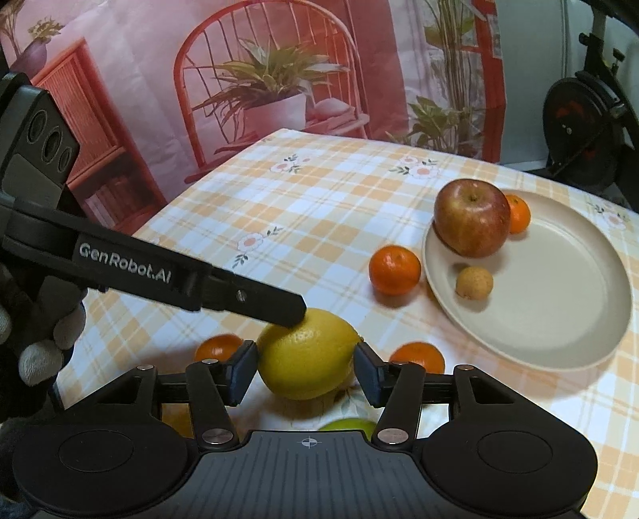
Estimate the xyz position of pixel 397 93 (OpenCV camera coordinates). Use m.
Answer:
(0.227, -0.467, 0.618)

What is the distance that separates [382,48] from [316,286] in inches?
25.05

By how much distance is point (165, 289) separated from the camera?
0.096 metres

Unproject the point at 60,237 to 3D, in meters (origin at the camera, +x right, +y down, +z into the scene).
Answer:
(-0.080, -0.014, 0.072)

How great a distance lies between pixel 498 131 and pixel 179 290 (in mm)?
1043

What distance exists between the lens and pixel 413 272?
20.8 centimetres

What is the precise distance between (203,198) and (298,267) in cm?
25.0

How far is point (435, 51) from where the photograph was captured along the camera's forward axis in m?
0.544

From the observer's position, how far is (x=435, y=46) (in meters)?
0.533

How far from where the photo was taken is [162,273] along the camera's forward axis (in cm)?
9.4

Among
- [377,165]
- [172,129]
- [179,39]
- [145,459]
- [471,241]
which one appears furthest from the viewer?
[172,129]

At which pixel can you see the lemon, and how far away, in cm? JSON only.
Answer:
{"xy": [308, 353], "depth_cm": 13.4}

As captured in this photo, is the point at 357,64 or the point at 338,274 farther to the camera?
the point at 357,64

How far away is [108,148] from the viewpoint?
50.6 centimetres

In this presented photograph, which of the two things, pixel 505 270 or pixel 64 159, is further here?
pixel 505 270

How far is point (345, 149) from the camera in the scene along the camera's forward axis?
17.19 inches

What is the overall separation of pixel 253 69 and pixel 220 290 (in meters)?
0.596

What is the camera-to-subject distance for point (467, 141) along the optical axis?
739 mm
